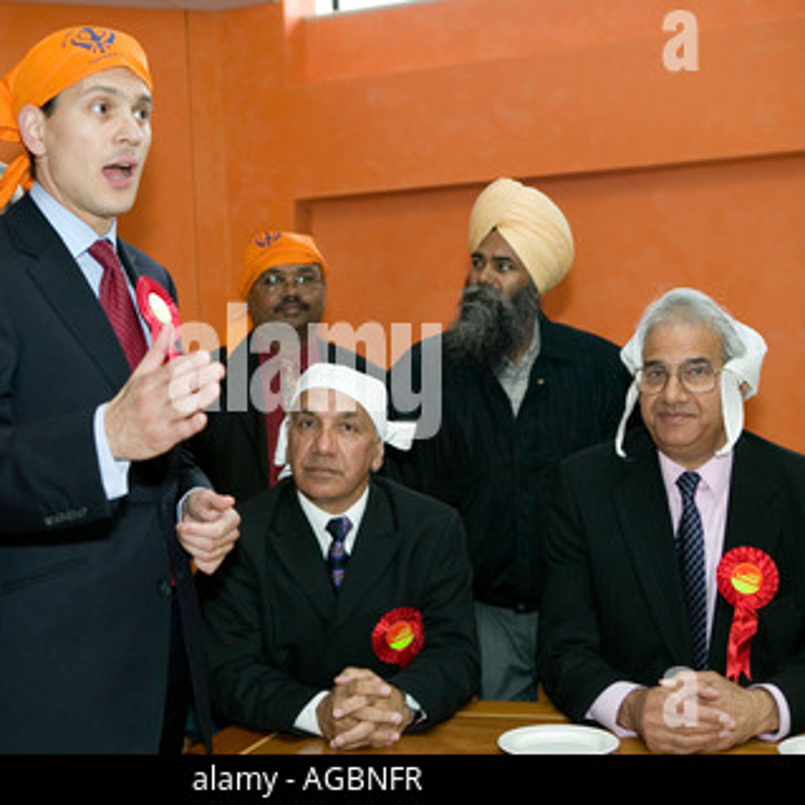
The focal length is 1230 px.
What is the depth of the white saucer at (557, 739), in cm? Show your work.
Edge pixels: (496, 741), (619, 741)
Real size: about 23.7 cm
Size in pixels = 619 - 496 = 123 px
Depth = focal length * real size / size in pixels = 1230 * 23.7 / 123 = 237.0 cm
